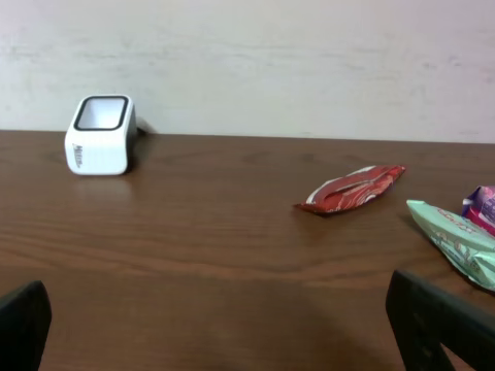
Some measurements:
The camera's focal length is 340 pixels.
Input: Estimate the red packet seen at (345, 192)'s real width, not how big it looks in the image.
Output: 4.0 centimeters
